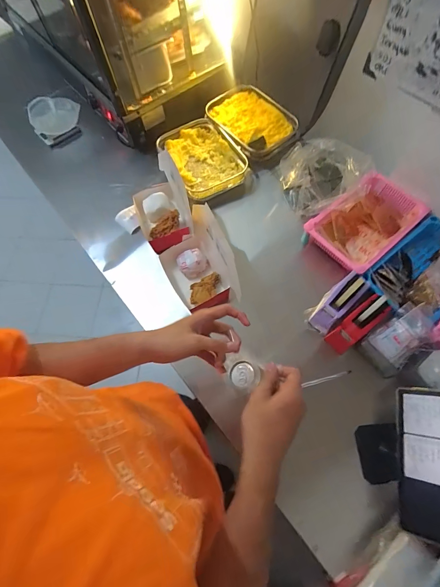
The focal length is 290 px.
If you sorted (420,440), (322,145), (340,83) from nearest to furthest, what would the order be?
(420,440)
(322,145)
(340,83)

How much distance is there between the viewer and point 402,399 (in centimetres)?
59.9

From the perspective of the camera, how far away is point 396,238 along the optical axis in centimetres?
78.1

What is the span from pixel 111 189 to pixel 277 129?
686mm

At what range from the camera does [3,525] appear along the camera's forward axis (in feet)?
0.558

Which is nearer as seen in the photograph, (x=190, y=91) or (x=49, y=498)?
(x=49, y=498)

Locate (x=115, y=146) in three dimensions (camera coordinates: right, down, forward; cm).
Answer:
(-35.3, -50.0, 102.5)

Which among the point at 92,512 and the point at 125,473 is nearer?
the point at 92,512

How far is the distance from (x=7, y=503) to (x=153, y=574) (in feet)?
0.356

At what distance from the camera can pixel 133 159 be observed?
1047 mm

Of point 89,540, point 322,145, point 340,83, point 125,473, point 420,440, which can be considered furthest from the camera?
point 340,83

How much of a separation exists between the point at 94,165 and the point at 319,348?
1.064 meters

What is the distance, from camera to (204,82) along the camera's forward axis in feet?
3.233

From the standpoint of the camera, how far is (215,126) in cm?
101.4

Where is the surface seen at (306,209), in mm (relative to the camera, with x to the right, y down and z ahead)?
(255, -246, 853)

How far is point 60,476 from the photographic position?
0.713ft

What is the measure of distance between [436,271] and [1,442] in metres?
0.901

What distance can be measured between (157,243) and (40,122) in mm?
663

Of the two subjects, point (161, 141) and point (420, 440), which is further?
point (161, 141)

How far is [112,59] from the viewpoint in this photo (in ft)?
2.746

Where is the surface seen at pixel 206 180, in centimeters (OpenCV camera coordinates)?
(-4.2, -36.0, 94.5)

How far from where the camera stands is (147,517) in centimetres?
23.9

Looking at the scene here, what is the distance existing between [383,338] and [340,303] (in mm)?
125
